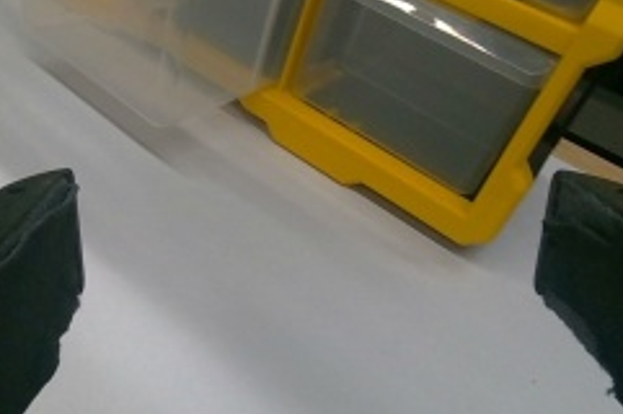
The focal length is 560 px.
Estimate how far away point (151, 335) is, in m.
0.20
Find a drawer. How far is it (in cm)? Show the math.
Position in the image: (420, 76)
Opposite edges: (317, 29), (515, 128)
Span in the image = √((515 - 317)² + (128 - 29)²) = 221 px
Real span ≈ 10.9 cm
Depth = focal length · real span / span in the image = 560 · 10.9 / 221 = 27.6 cm
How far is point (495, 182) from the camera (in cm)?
25.8
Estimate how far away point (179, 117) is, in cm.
26.5
